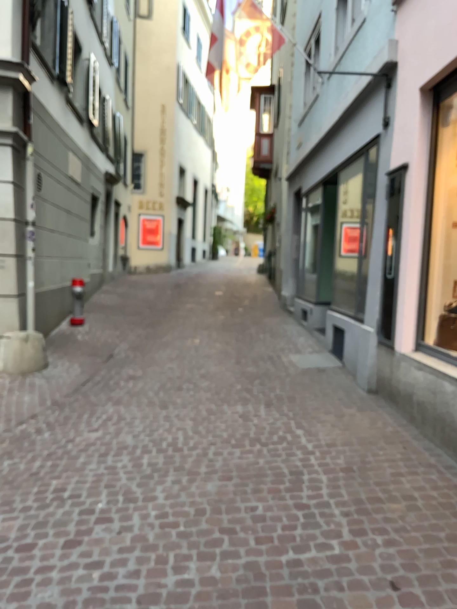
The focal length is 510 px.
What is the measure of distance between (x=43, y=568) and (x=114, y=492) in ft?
2.41

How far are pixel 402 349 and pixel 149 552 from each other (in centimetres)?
268

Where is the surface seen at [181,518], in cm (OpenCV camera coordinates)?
(-25, 116, 271)

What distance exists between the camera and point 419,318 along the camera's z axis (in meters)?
4.26

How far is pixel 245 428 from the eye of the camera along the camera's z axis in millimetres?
4035

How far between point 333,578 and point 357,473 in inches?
40.6

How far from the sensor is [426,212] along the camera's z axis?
4.17m

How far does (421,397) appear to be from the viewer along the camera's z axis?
3.82m

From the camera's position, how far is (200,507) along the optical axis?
2822 millimetres

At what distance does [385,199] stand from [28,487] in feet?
12.2

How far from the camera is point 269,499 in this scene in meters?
2.87

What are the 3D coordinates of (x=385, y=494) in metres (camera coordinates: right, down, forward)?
(0.88, 1.10, 2.87)

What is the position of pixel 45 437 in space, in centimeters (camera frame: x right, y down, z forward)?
(-144, 111, 407)

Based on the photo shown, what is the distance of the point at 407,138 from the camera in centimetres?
425

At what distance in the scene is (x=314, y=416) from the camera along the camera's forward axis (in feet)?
13.9

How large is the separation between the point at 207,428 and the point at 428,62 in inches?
129

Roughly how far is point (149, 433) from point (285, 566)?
6.40 feet

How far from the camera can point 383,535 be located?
2.48 metres
